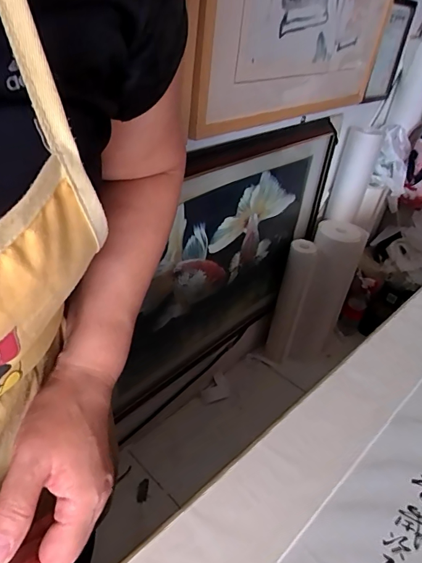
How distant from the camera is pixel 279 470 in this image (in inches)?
12.78

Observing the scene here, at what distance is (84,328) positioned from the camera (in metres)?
0.296

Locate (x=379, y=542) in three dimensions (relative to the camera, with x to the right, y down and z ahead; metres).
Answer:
(0.119, 0.186, 0.290)

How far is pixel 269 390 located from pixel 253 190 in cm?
84.9

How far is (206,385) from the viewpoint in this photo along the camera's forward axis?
1433 millimetres

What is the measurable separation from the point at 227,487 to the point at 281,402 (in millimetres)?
1318

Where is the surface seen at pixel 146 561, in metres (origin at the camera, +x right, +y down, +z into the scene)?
(-0.043, 0.185, 0.268)

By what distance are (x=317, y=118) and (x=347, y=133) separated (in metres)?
0.295

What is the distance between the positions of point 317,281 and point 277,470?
1101 millimetres

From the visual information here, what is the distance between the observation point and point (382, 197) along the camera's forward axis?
1.558 meters

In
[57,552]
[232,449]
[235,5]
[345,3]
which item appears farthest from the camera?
[232,449]

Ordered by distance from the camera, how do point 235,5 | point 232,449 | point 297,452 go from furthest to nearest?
point 232,449, point 235,5, point 297,452

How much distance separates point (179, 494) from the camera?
1.133m

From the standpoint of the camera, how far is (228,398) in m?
1.486

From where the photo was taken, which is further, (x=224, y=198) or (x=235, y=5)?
(x=224, y=198)

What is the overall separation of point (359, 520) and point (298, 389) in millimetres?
1277

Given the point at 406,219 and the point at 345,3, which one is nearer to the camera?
the point at 345,3

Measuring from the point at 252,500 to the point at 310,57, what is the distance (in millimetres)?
991

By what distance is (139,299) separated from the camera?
0.330m

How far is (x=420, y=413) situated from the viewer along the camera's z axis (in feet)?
1.248

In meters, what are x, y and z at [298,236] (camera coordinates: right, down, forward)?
(0.314, -0.161, 1.440)

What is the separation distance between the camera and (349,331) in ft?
6.215

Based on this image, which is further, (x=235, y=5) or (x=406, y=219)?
(x=406, y=219)
